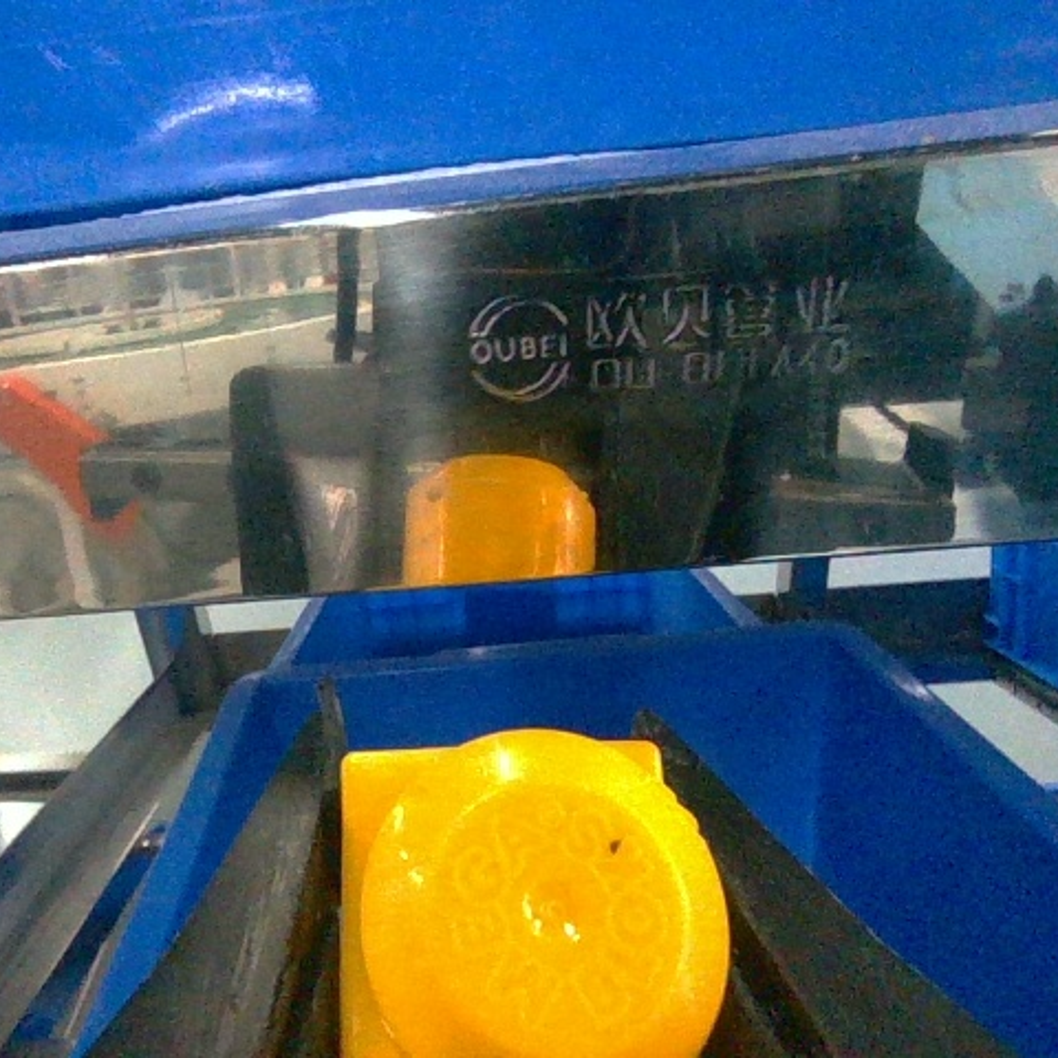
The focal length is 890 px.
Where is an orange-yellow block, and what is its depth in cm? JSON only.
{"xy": [536, 904], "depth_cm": 6.6}
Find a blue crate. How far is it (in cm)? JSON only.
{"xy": [911, 752], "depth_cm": 42.6}
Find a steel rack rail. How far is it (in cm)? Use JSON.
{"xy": [668, 397], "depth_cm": 13.7}
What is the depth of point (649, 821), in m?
0.070
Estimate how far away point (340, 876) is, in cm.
7.8
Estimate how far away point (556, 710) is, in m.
0.530
